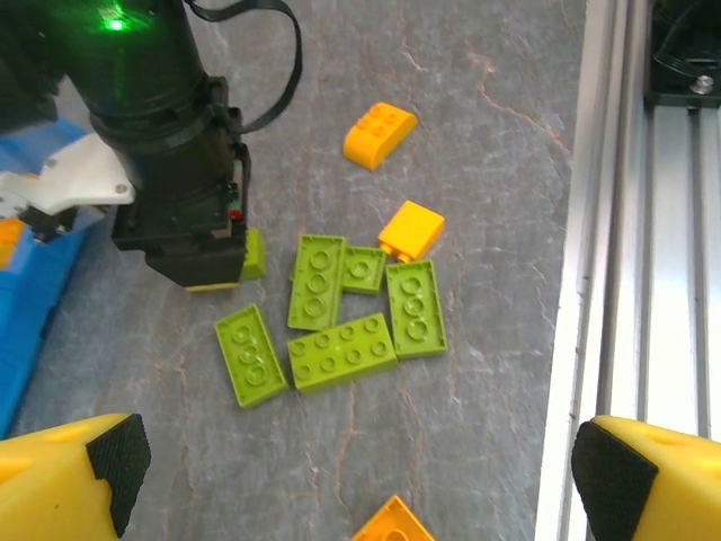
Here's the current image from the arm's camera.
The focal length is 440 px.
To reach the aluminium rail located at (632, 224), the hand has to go right.
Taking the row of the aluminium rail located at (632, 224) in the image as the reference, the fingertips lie below it.
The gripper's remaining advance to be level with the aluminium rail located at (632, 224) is 22 centimeters.
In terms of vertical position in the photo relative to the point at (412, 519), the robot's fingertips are further up.
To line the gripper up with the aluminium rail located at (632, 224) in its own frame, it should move 19 centimeters right and 3 centimeters down.
